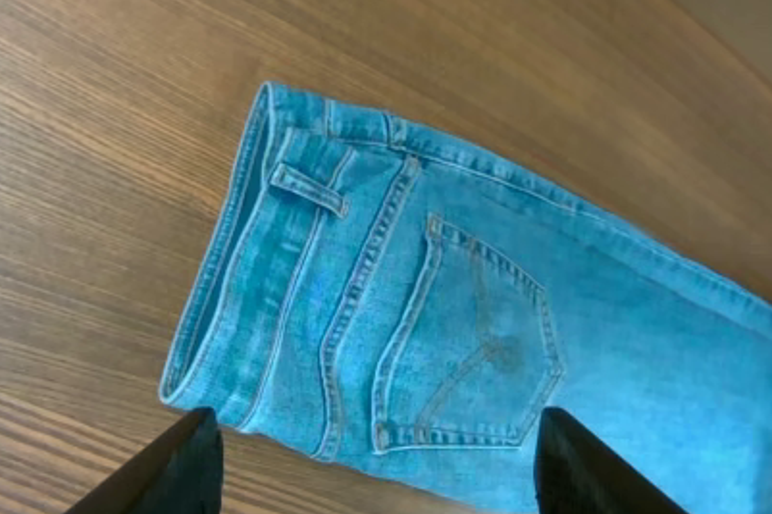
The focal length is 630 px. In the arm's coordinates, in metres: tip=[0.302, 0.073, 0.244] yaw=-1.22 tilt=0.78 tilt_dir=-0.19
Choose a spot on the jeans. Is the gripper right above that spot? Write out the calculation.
Jeans: at (428, 299)
Where the gripper would land: (152, 366)
Gap right in the picture ~ 0.153 m
Gap up in the picture ~ 0.039 m
Picture right, in the arm's axes = (cos(yaw), sin(yaw)) = (cos(-1.22), sin(-1.22)) = (0.344, -0.939)
Picture up, in the arm's axes = (-sin(yaw), cos(yaw)) = (0.939, 0.344)
Move = gap right * picture right + gap up * picture up = 0.153 * (0.344, -0.939) + 0.039 * (0.939, 0.344) = (0.089, -0.130) m
Goal = tip + move = (0.302, 0.073) + (0.089, -0.130) = (0.391, -0.057) m
Distance to move = sqrt(0.089**2 + (-0.130)**2) = 0.158 m
Lined up (within 0.02 m)? 0.158 >= 0.02, so no
